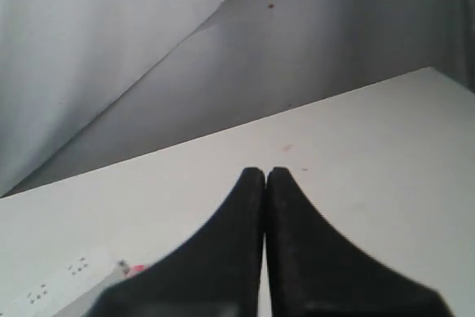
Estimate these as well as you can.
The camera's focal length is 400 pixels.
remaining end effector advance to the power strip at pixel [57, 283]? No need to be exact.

23 centimeters

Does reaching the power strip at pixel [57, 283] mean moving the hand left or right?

left

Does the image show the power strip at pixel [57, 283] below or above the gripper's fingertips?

below

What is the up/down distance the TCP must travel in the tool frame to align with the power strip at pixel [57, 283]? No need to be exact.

down by 25 centimeters

